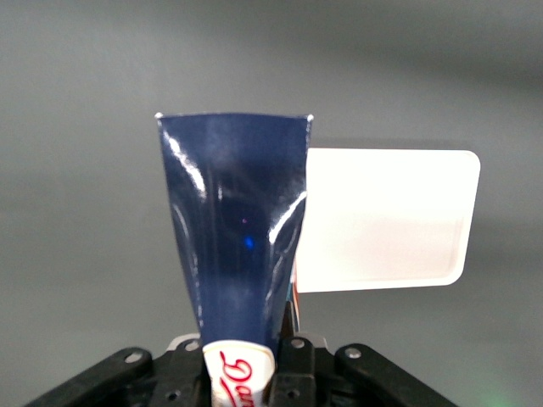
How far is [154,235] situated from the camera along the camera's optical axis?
0.515m

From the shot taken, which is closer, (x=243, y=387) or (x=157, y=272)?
(x=243, y=387)

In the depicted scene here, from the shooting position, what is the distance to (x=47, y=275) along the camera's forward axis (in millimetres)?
513

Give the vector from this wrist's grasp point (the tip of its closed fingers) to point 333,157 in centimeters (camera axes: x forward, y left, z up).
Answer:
(35.2, -10.5, 13.2)

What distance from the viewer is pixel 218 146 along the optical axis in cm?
9.4

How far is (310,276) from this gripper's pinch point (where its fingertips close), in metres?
0.412

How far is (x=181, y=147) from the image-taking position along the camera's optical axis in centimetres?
9.4

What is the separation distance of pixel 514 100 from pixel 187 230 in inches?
24.39

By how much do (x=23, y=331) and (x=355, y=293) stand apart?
0.554 m

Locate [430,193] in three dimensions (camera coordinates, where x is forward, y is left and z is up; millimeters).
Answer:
(549, -263, 24)

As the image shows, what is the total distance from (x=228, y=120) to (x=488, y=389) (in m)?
0.805

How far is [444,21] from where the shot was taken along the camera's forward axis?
486 mm

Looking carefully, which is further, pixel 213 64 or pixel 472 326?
pixel 472 326

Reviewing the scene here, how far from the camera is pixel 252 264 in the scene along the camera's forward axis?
0.092 meters

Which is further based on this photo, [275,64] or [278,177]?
[275,64]

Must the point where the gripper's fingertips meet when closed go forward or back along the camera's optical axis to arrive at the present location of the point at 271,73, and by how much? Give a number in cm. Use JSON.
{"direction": "forward", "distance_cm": 31.4}

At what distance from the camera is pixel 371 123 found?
20.05 inches

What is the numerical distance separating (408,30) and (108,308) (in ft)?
2.090

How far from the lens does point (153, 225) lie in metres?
0.511

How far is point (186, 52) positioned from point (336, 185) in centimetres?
29.8

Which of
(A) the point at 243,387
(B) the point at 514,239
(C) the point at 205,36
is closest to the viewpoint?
(A) the point at 243,387

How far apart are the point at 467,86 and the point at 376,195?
21.8 centimetres

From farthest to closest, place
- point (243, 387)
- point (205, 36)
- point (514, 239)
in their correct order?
point (514, 239) > point (205, 36) > point (243, 387)

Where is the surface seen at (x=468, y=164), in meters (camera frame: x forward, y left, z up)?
(0.541, -0.322, 0.071)

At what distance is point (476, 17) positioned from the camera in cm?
49.0

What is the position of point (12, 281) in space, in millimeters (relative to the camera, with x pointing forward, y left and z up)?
(509, 407, -114)

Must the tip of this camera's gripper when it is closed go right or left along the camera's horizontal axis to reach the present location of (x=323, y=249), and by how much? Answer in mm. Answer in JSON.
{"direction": "right", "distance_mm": 96}
